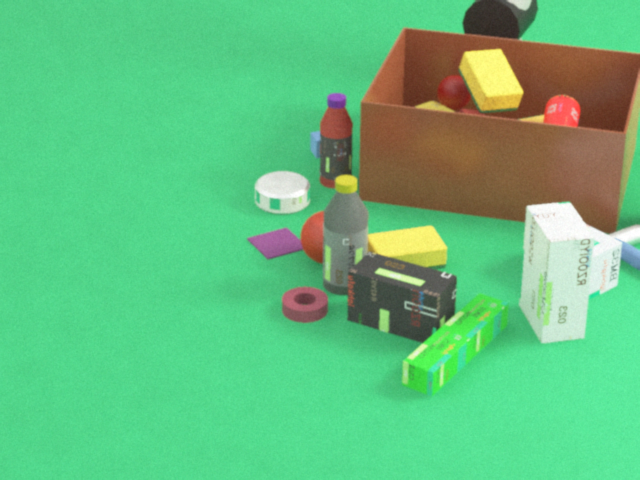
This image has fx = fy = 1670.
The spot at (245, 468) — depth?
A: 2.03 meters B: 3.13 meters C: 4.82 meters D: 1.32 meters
A
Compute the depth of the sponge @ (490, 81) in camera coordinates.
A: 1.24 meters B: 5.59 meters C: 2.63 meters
C
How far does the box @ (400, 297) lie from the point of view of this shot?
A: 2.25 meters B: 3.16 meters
A
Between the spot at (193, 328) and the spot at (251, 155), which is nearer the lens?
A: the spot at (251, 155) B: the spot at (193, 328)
B
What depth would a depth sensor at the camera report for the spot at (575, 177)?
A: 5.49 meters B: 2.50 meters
B
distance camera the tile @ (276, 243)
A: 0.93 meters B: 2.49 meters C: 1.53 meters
B
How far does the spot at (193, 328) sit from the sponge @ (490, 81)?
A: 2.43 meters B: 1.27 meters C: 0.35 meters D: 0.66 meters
D
